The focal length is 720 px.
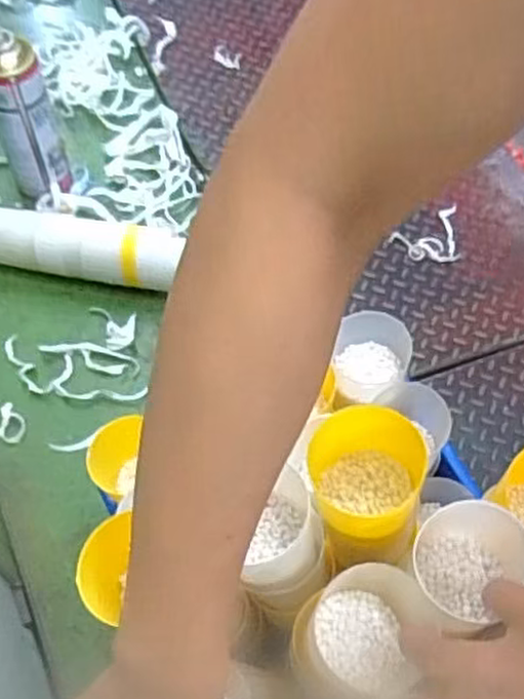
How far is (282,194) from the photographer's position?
253mm

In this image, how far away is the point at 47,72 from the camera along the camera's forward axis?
107.6cm

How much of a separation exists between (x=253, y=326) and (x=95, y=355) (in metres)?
0.56

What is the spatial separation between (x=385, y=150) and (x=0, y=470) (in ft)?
1.92

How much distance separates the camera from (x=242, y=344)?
10.44 inches

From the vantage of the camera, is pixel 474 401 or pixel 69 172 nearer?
pixel 69 172

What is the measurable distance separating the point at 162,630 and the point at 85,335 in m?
0.56

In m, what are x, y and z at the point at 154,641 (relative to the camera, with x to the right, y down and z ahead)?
(-0.046, 0.122, 0.284)

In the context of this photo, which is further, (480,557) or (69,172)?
(69,172)

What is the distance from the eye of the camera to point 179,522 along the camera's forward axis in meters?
0.28

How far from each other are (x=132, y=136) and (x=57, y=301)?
253 millimetres

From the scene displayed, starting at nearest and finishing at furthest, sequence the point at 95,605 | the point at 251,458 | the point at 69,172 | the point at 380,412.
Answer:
the point at 251,458 → the point at 95,605 → the point at 380,412 → the point at 69,172

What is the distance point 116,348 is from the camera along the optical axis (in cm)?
80.2

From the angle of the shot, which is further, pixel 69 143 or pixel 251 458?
pixel 69 143

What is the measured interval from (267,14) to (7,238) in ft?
4.07

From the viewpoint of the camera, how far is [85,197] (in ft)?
3.08

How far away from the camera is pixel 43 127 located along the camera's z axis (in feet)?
2.94

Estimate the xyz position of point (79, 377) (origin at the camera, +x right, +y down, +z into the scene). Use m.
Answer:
(-0.187, 0.038, 0.783)

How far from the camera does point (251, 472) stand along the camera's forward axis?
0.908 feet

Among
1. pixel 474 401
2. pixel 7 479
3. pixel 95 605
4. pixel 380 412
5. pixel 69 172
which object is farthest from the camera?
pixel 474 401

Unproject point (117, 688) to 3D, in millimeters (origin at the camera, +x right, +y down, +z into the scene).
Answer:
(-65, 150, 298)

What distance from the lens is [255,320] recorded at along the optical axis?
0.868ft

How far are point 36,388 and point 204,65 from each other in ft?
3.87
